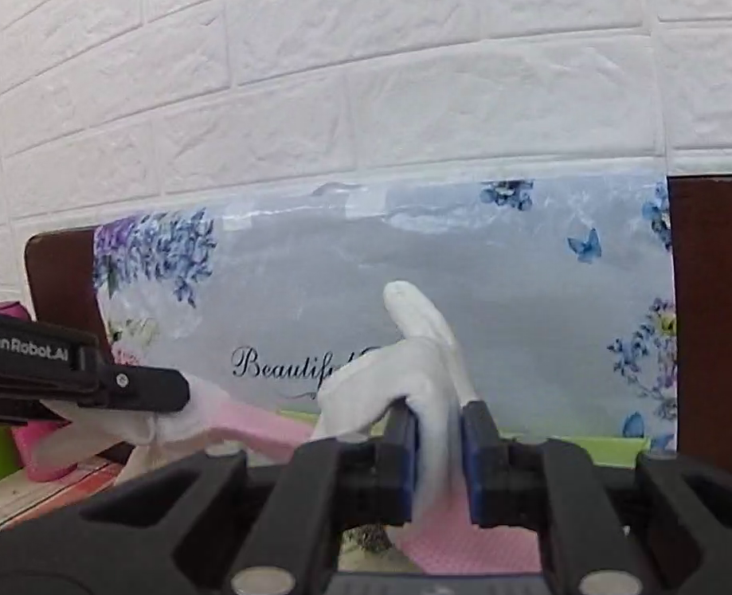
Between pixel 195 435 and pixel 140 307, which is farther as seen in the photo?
pixel 140 307

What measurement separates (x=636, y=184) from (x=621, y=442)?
154 mm

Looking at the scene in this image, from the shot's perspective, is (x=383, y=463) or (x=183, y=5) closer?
(x=383, y=463)

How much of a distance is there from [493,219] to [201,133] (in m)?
0.25

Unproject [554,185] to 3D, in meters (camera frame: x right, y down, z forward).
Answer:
(0.108, -0.064, 0.324)

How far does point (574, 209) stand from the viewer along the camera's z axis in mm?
319

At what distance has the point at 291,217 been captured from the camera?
0.41 m

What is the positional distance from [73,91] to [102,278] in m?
0.19

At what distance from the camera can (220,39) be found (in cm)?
42.4

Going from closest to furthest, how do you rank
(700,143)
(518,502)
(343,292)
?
(518,502) < (700,143) < (343,292)

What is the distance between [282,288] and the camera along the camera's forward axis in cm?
42.5

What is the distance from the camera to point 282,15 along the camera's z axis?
15.51 inches

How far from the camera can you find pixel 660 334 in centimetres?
31.4

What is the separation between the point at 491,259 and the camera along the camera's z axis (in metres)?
0.35

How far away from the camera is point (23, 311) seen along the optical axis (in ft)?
1.89

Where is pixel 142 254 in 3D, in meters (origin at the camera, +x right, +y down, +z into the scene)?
(-0.195, -0.035, 0.489)

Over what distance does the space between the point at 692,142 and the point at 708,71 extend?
0.144 feet

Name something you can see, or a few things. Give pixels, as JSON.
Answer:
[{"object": "pink strip", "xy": [268, 431]}]
